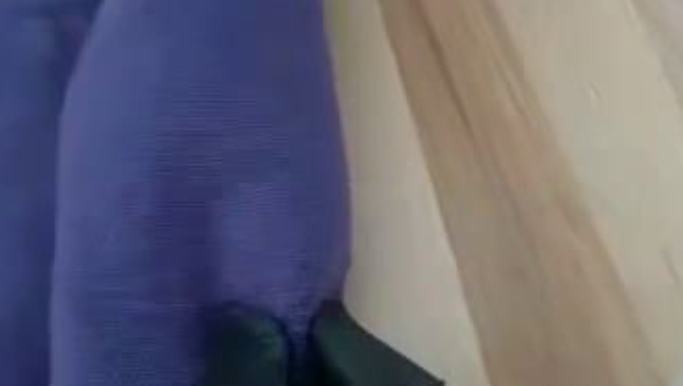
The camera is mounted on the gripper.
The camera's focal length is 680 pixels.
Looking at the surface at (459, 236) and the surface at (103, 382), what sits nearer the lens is the surface at (103, 382).
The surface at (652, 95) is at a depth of 14.5 cm.
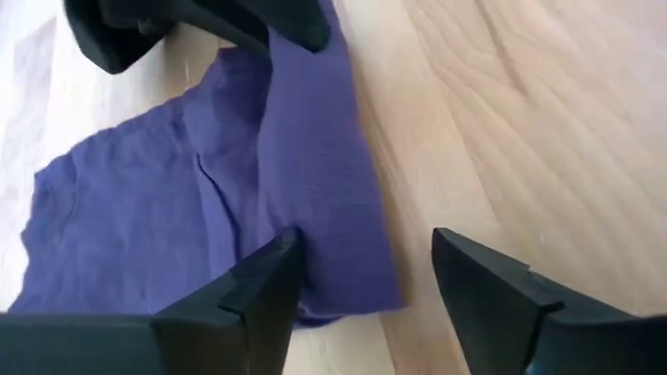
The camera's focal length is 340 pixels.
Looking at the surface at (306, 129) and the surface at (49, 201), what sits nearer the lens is the surface at (306, 129).
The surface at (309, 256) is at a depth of 10.9 cm.
